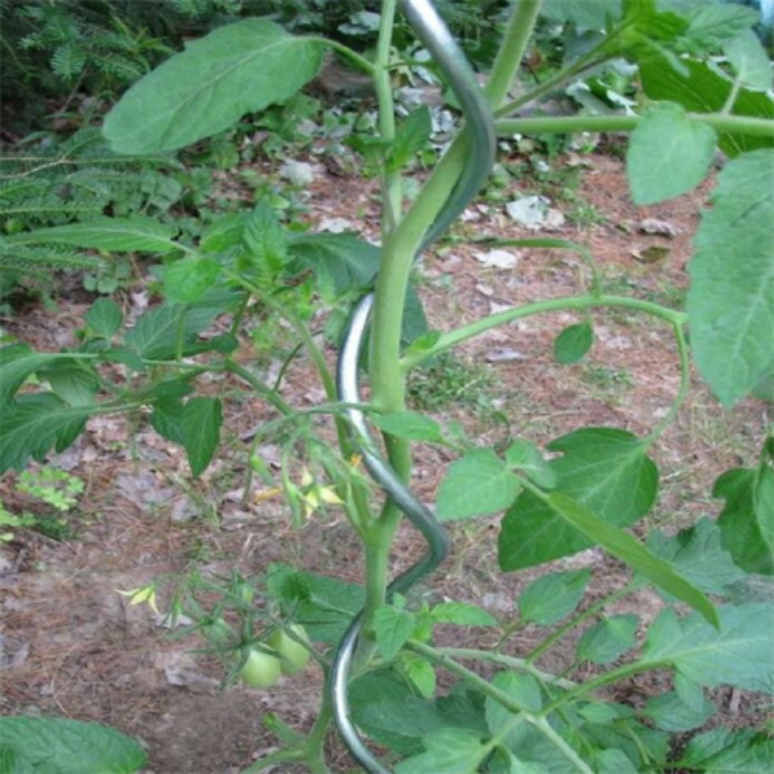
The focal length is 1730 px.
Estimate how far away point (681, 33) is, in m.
0.59
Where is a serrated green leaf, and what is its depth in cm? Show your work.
Position in the image: (212, 87)
Opposite edges: (107, 136), (318, 41)
Apparent span = sqrt((318 - 107)^2 + (136 - 41)^2) = 231 px
Physical span: about 8.5 cm
Depth = focal length * physical span / apparent span = 1730 * 8.5 / 231 = 63.7 cm
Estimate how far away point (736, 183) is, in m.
0.57
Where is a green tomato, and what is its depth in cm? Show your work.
Position in the image: (291, 649)
Opposite edges: (280, 629), (296, 671)
Apparent span = sqrt((296 - 280)^2 + (671 - 629)^2) = 45 px
Physical span: about 2.2 cm
Depth = focal length * physical span / apparent span = 1730 * 2.2 / 45 = 84.6 cm
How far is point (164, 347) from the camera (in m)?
0.84
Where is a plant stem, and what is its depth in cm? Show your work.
Position in the image: (541, 308)
Opposite edges: (404, 358), (680, 311)
Apparent span = sqrt((680 - 404)^2 + (358 - 311)^2) = 280 px
Physical span: about 11.3 cm
Depth = focal length * physical span / apparent span = 1730 * 11.3 / 280 = 69.8 cm
